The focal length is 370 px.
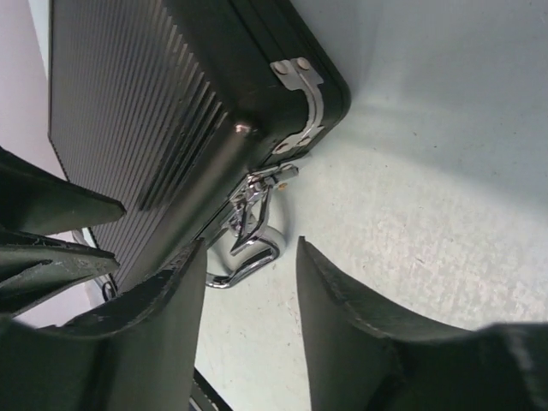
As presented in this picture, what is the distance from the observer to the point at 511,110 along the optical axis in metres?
0.129

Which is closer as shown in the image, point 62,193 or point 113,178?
point 62,193

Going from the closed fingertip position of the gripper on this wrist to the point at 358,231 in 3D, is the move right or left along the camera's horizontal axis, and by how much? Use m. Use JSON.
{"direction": "right", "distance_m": 0.053}

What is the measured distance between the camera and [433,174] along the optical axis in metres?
0.156

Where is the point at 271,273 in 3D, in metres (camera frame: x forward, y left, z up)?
(0.264, 0.003, -0.048)

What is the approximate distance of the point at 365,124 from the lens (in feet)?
0.564

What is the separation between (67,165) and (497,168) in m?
0.355

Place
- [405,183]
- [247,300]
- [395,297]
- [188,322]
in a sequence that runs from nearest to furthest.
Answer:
[188,322]
[405,183]
[395,297]
[247,300]

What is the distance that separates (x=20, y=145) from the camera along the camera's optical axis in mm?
632

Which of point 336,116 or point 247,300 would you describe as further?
point 247,300

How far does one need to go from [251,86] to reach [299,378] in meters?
0.225

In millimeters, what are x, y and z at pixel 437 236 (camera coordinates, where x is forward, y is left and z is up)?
(163, -70, -13)

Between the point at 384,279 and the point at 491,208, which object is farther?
the point at 384,279

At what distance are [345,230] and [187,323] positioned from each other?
0.400 feet

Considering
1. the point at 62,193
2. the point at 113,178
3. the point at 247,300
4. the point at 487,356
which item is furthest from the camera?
the point at 247,300

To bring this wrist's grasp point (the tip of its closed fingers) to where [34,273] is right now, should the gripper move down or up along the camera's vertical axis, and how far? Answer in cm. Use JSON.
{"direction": "down", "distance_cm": 2.1}

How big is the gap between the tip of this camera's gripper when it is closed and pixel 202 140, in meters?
0.051

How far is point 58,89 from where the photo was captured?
0.298 meters

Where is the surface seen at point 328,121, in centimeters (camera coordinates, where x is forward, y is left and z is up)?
(15.9, -2.3, 3.6)

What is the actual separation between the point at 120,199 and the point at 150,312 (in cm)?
21.3

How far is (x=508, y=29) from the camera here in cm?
12.3

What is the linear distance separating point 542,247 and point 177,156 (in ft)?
0.506

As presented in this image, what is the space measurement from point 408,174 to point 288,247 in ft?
0.327

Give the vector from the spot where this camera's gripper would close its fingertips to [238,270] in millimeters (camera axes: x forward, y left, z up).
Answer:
(130, 17, -32)

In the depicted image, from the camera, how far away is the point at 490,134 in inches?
5.36

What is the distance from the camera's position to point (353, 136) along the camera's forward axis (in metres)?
0.178

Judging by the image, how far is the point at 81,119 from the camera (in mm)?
274
